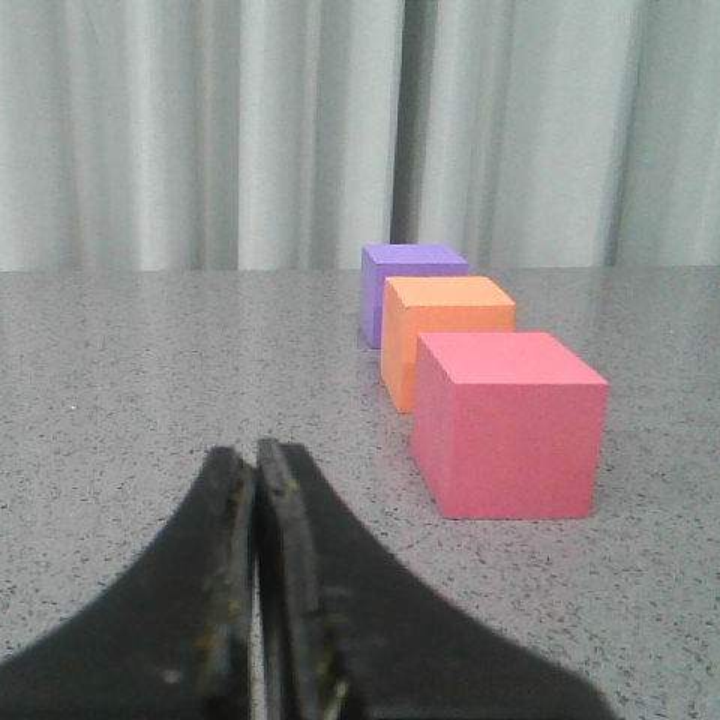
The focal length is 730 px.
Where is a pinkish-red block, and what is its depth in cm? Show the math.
Location: (510, 408)
Edges: (415, 422), (602, 429)
Size in the image = sqrt((602 - 415)**2 + (429 - 422)**2) = 187 px
Real size ~ 7.8 cm
Depth = focal length * real size / size in the image = 730 * 7.8 / 187 = 30.4 cm
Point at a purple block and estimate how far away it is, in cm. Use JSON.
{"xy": [383, 261], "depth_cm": 48.1}
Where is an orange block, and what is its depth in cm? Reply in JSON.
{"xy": [467, 303], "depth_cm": 38.0}
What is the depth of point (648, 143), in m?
0.73
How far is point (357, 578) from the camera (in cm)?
7.8
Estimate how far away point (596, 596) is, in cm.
25.5
